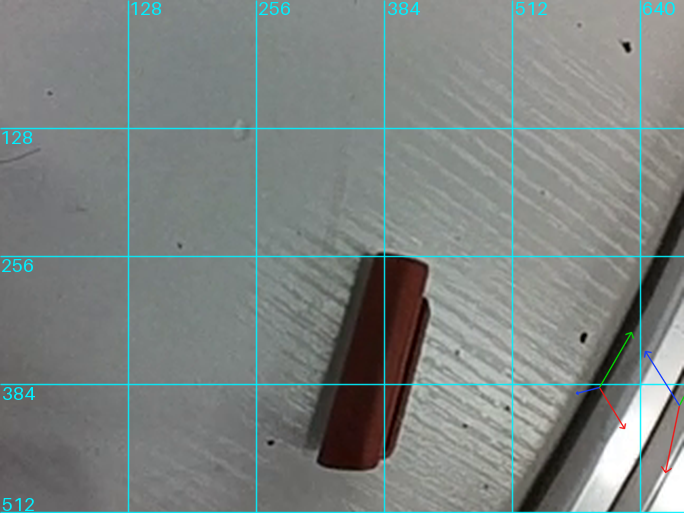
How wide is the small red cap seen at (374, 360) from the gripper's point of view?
Best guess: 1.5cm.
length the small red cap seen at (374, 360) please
Probably 4.2cm.
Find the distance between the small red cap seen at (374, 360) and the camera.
It's 13.5cm away.
